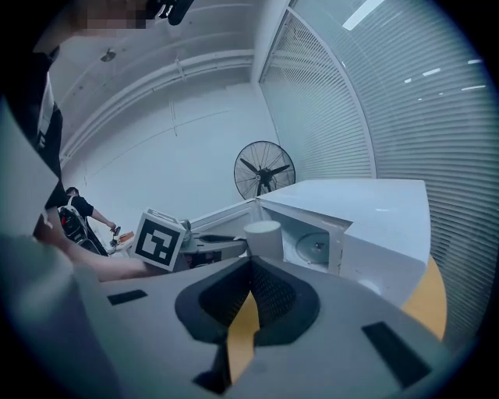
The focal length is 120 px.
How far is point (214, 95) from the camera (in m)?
1.436
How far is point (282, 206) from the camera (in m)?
0.293
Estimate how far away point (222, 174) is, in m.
1.606
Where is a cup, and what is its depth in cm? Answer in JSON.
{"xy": [263, 236], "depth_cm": 21.9}
